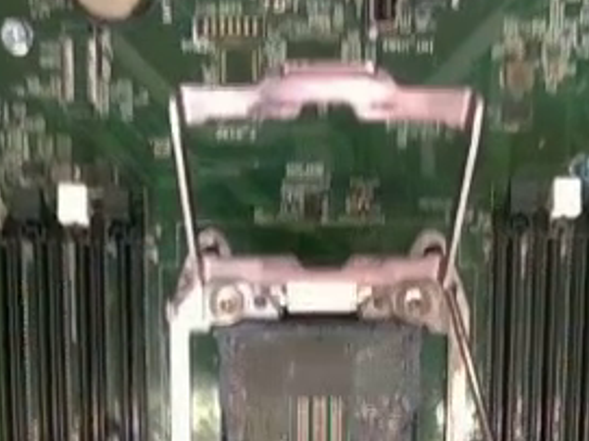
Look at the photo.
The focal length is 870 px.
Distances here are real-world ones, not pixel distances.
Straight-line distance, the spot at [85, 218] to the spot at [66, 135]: 2.7 centimeters.
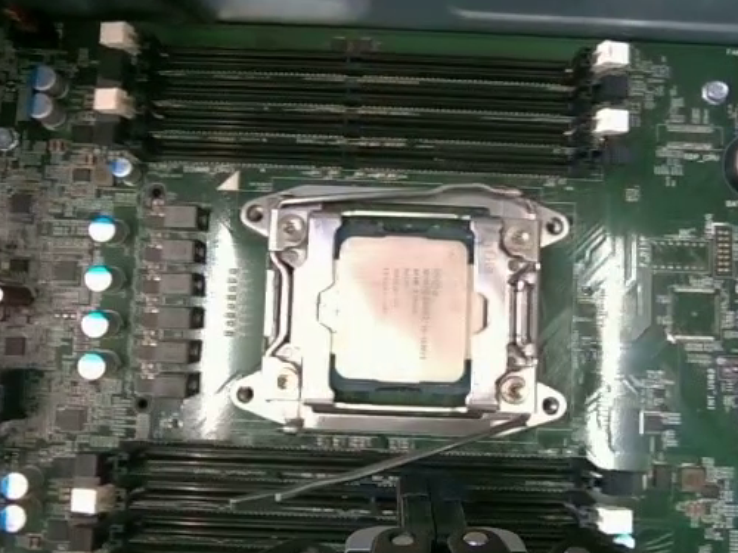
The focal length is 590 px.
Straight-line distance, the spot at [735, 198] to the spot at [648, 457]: 8.9 centimeters.
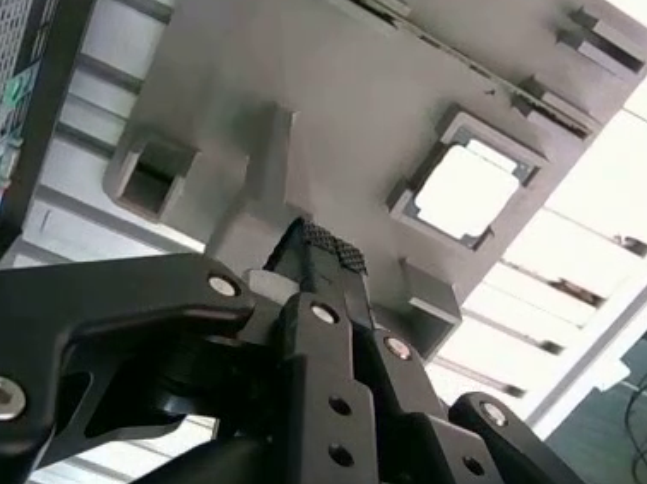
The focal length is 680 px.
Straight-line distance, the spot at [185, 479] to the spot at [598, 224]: 36.4 centimeters.
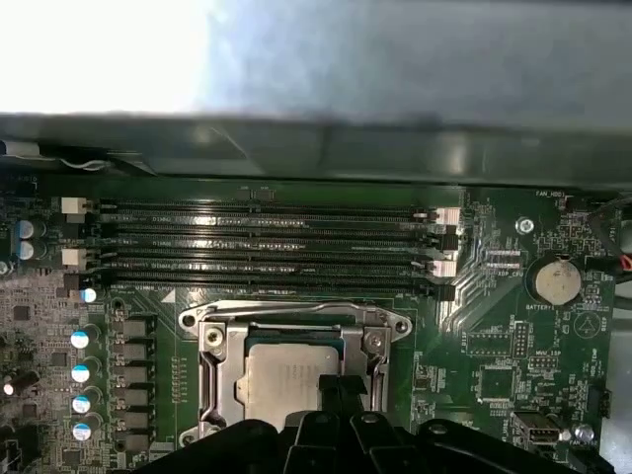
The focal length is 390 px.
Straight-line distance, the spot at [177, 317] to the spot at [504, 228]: 15.1 centimeters.
